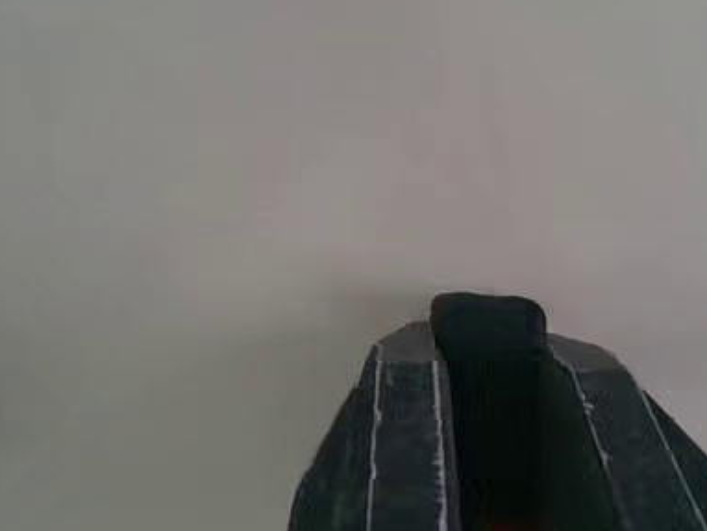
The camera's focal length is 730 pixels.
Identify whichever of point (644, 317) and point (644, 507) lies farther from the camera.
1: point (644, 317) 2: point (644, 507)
1
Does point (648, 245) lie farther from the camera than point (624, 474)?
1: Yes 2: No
1
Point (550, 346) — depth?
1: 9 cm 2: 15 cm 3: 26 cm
1
